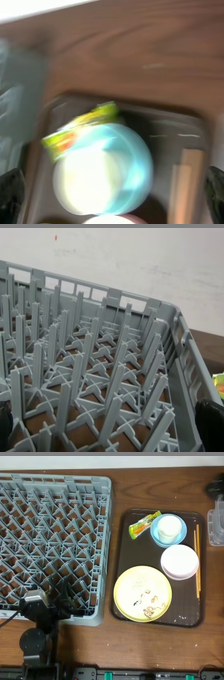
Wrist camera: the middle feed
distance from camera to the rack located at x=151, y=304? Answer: The camera is 47.7 centimeters from the rack located at x=151, y=304.
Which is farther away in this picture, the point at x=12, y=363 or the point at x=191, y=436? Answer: The point at x=12, y=363, by depth.
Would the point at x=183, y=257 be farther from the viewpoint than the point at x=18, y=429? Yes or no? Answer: yes
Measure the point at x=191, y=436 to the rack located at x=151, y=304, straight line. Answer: Estimated: 30.7 centimeters.
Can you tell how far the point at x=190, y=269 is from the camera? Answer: The point at x=190, y=269 sits about 56.1 centimeters away.
